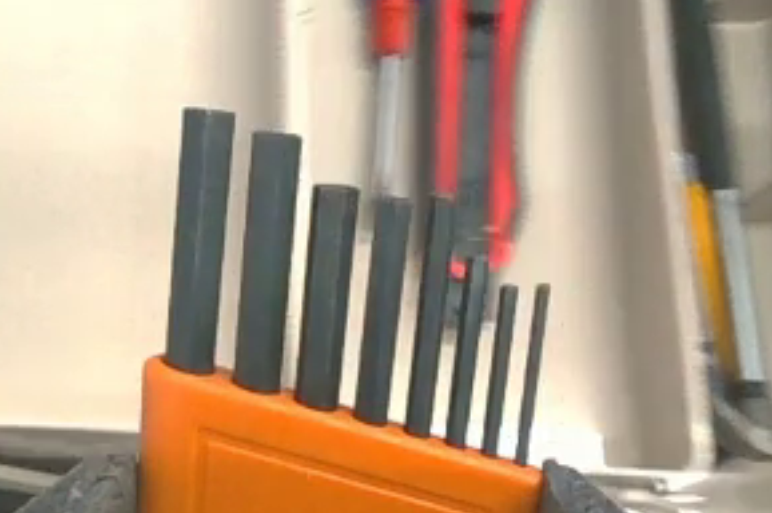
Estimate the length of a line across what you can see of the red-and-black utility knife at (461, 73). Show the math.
Actual size ≈ 3.1 cm
Endpoints: (423, 70), (518, 79)
Size in pixels = √((518 − 423)² + (79 − 70)²) = 95 px
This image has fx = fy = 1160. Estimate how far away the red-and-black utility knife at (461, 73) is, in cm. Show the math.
Distance from the camera = focal length × actual size / size in pixels = 1160 × 3.1 / 95 = 37.9 cm
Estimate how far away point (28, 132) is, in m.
0.297
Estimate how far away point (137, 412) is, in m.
0.285
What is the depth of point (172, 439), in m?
0.135
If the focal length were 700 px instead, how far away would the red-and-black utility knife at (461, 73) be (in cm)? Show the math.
Distance from the camera = focal length × actual size / size in pixels = 700 × 3.1 / 95 = 22.8 cm
